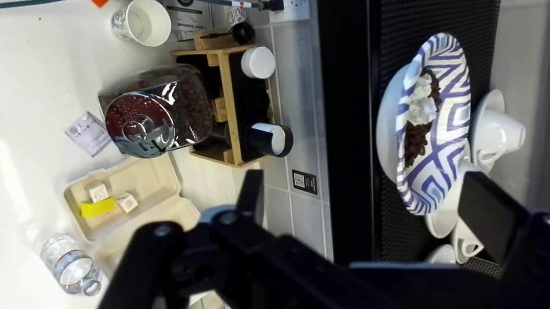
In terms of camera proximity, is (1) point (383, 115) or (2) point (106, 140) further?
(2) point (106, 140)

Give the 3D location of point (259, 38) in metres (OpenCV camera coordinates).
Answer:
(-0.034, -0.261, 0.817)

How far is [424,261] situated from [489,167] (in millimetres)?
173

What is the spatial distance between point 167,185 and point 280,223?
0.308 m

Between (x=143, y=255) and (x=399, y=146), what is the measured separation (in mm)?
195

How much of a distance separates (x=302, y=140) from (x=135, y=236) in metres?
0.732

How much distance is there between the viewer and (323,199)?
2.765ft

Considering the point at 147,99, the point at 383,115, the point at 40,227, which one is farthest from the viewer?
the point at 40,227

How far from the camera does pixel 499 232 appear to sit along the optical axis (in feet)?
0.418

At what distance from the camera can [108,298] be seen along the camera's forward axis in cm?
8.5

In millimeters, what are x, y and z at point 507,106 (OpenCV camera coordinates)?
(331, -69, 504)

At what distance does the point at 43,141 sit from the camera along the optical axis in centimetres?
71.3

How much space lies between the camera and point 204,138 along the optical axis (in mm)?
748

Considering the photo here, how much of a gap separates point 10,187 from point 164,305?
29.79 inches

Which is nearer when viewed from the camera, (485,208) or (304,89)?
(485,208)

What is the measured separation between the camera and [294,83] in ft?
2.587

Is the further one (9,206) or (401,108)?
(9,206)

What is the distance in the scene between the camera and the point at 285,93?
819 mm

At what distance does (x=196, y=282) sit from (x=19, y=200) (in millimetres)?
742

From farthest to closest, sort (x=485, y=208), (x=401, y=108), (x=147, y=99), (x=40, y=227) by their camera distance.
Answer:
(x=40, y=227) > (x=147, y=99) > (x=401, y=108) > (x=485, y=208)

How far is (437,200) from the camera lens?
320mm

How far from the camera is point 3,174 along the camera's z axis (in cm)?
68.1

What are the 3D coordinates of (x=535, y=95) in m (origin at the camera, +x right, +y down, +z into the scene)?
(0.354, -0.081, 0.478)
